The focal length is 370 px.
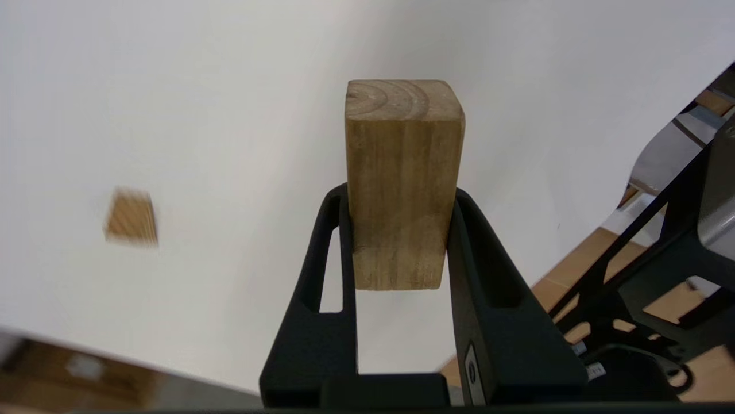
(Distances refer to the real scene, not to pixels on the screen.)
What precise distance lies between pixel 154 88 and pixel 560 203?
0.904 feet

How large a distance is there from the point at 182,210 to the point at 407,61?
0.647ft

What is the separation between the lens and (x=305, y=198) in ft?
0.876

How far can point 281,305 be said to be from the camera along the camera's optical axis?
34.3cm

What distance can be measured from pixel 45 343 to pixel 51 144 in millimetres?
961

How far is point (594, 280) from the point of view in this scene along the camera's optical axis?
340 millimetres

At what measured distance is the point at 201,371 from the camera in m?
0.423

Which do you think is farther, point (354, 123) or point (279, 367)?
point (354, 123)

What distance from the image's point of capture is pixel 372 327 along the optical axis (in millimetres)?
356

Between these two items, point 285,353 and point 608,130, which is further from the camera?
point 608,130

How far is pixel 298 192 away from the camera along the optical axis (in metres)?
0.264

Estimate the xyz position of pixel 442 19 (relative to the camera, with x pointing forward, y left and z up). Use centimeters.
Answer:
(19.3, -3.6, 10.1)

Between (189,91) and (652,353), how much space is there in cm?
43.1

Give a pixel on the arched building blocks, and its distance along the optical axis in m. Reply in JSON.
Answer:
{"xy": [402, 184], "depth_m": 0.097}

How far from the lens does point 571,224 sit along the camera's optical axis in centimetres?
27.0

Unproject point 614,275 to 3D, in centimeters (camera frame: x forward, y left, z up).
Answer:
(32.7, -21.5, -5.6)

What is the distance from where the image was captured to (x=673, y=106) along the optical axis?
214 millimetres

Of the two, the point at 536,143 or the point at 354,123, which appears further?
the point at 536,143
